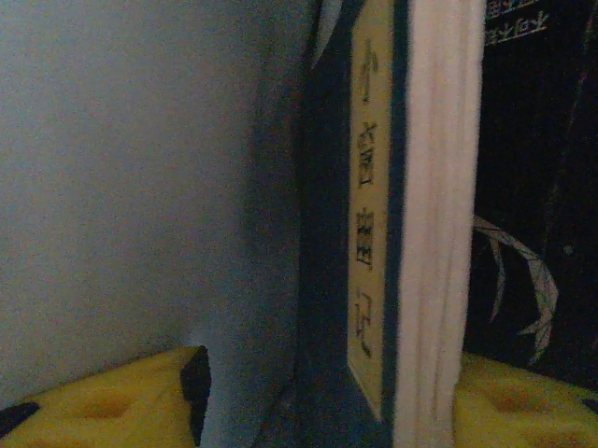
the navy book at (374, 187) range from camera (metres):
0.062
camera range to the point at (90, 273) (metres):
0.070
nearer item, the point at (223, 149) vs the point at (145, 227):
point at (145, 227)
